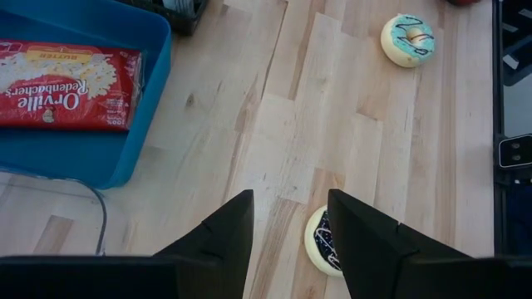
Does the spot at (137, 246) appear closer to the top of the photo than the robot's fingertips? No.
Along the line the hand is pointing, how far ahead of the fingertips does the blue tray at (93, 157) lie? Around 17.5 cm.
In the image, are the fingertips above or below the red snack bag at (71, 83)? Below.
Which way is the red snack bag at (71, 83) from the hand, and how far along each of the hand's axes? 21.7 cm to the left, 2.8 cm up and 18.9 cm forward.
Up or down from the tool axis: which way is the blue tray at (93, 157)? Down.
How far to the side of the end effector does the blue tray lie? 20.2 cm to the left.
